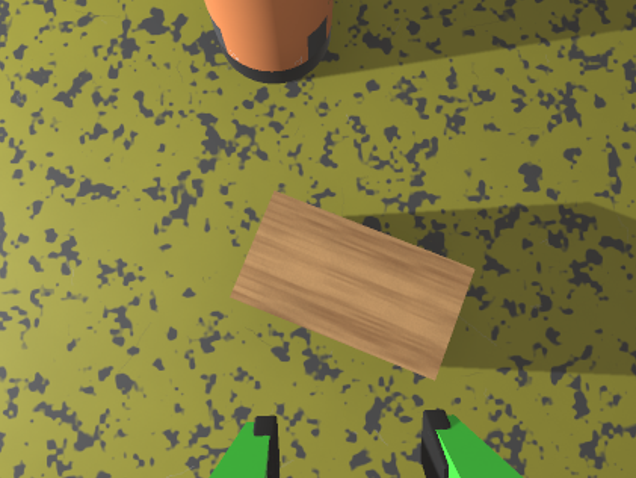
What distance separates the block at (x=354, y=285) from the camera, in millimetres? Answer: 207 mm
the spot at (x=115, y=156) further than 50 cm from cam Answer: nope
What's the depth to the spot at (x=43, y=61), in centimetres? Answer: 28.8 cm
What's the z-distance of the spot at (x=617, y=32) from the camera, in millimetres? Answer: 293 mm
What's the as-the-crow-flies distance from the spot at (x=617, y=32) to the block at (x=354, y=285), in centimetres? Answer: 21.6 cm
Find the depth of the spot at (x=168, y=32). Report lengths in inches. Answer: 11.4 in
